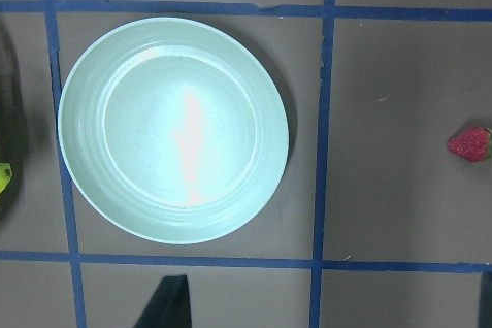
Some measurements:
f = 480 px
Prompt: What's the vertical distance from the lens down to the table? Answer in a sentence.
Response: It's 42.8 cm up.

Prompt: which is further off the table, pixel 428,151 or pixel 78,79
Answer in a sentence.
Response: It's pixel 78,79.

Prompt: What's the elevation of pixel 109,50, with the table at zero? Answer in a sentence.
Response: Its height is 1.9 cm.

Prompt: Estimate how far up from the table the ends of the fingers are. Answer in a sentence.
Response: The drop is 28.5 cm.

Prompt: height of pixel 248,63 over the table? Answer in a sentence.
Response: It's 1.8 cm up.

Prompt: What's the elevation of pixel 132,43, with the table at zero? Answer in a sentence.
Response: Its height is 1.7 cm.

